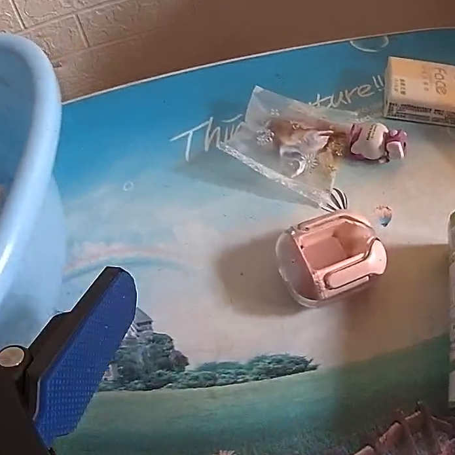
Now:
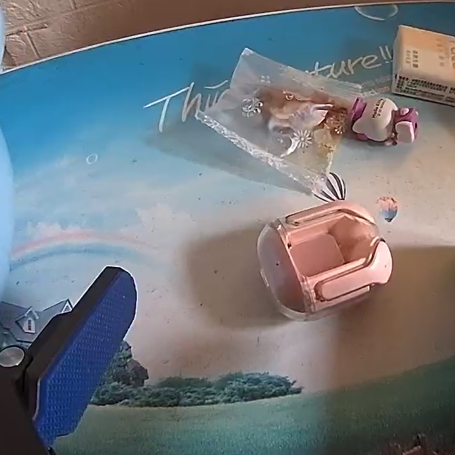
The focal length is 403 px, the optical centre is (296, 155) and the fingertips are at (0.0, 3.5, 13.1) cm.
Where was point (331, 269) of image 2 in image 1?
[336, 263]
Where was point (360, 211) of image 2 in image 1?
[358, 217]
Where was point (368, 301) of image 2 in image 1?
[370, 290]
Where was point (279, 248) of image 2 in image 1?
[294, 250]
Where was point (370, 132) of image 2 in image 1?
[366, 152]
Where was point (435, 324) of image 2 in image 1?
[428, 307]
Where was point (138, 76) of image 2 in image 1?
[160, 113]
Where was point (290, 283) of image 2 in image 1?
[303, 277]
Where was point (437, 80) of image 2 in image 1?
[422, 103]
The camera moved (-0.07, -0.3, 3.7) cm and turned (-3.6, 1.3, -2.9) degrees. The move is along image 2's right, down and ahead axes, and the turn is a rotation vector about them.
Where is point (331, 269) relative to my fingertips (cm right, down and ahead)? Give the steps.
Match in image 1: (336, 263)
Lens distortion: small
Without the rotation = (336, 263) rotated by (3.6, -1.3, 2.9) degrees = (321, 238)
Disparity in y = 238 - 269 = -31 px
Pixels from centre = 238 - 155 = 83 px
Depth = (focal length · move down - pixels from centre · move ahead) / disparity = (403 · (-0.3) - 83 · 3.7) / (-31) = (-120.9 - 307.1) / (-31) = -428 / (-31) = 13.8 cm
Right of the camera = (x - centre x) · depth / focal length = (331 - 296) · 13.8 / 403 = 1.2 cm
Down from the camera = (y - centre y) · depth / focal length = (269 - 155) · 13.8 / 403 = 3.9 cm
Offset = (right, down, depth) - fingertips = (1.2, 3.9, 13.8) - (0.0, 3.5, 13.1) = (1.2, 0.4, 0.7) cm
Would closing now pinch that exact spot? maybe
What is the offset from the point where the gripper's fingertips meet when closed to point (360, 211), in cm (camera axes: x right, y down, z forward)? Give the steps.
Match in image 1: (358, 217)
Lens distortion: small
Without the rotation = (358, 217) rotated by (3.6, -1.3, 2.9) degrees = (346, 194)
Disparity in y = 194 - 211 = -17 px
Pixels from centre = 194 - 155 = 39 px
Depth = (focal length · move down - pixels from centre · move ahead) / disparity = (403 · (-0.3) - 39 · 3.7) / (-17) = (-120.9 - 144.3) / (-17) = -265.2 / (-17) = 15.6 cm
Right of the camera = (x - centre x) · depth / focal length = (360 - 296) · 15.6 / 403 = 2.5 cm
Down from the camera = (y - centre y) · depth / focal length = (211 - 155) · 15.6 / 403 = 2.2 cm
Offset = (right, down, depth) - fingertips = (2.5, 2.2, 15.6) - (0.0, 3.5, 13.1) = (2.5, -1.3, 2.5) cm
Would closing now pinch that exact spot? no
